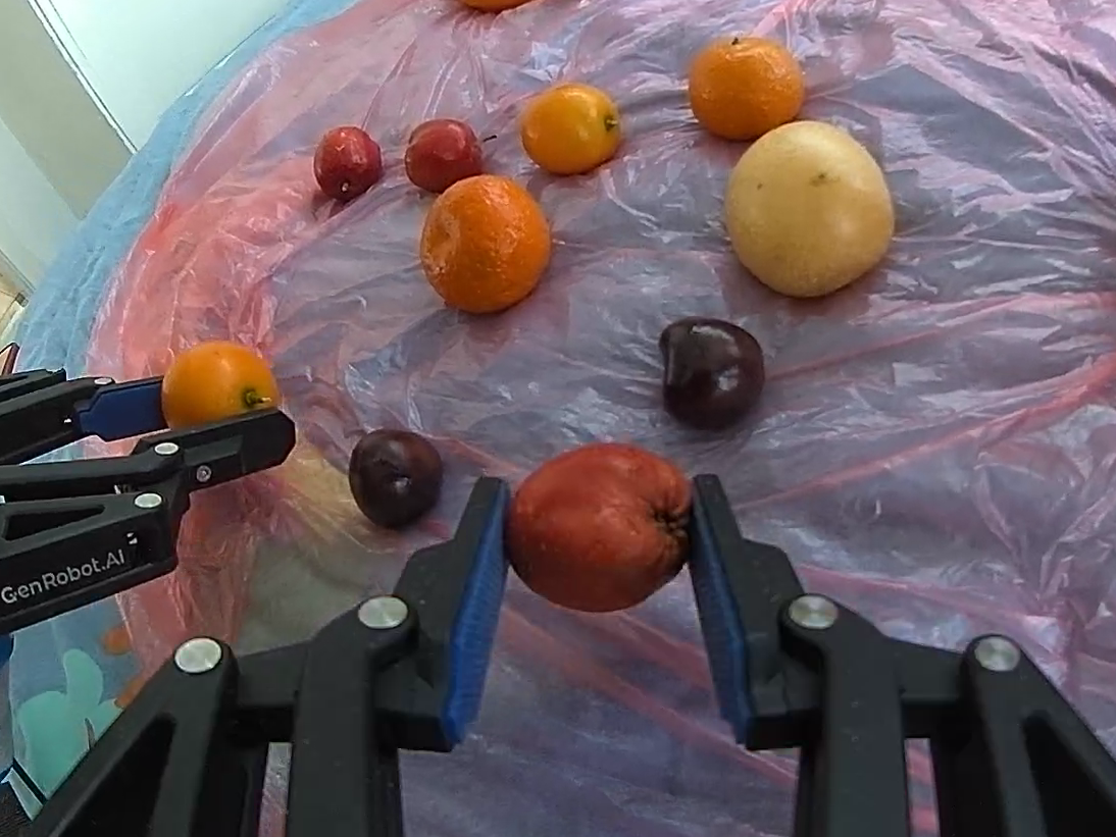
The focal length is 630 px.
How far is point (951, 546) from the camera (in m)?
0.118
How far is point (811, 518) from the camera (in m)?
0.134
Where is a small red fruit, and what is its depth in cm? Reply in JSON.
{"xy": [344, 160], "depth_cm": 26.8}
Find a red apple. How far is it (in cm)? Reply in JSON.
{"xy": [599, 523], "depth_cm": 10.0}
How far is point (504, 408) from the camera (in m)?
0.182
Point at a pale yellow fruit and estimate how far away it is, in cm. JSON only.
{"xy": [808, 201], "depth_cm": 16.0}
